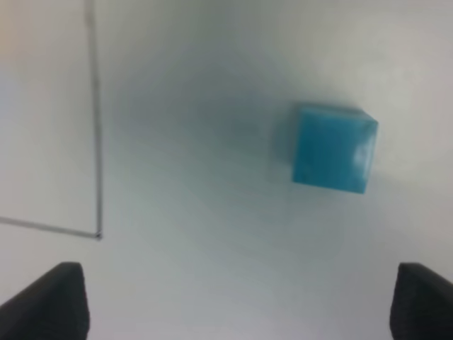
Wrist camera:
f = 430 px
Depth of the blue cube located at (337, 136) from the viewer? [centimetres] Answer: 25.8 cm.
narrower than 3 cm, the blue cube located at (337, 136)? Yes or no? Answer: No.
